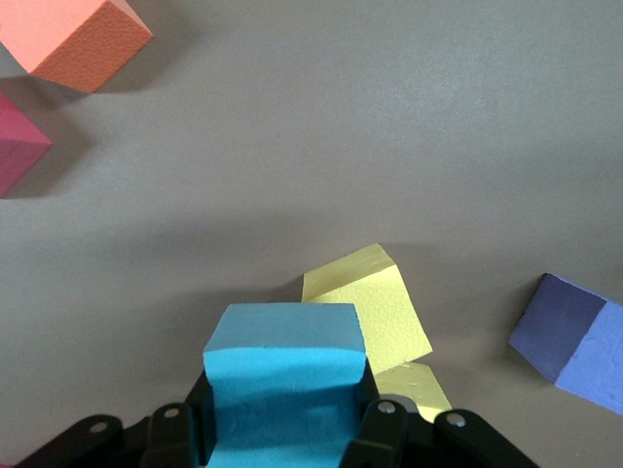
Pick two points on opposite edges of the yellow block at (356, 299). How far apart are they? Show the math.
Real size ≈ 7.9 cm
Opposite edges: (339, 259), (386, 370)
Apparent size = √((386 − 339)² + (370 − 259)²) = 121 px
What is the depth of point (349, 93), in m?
0.26
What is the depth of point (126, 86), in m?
0.26
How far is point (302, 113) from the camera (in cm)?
26.2
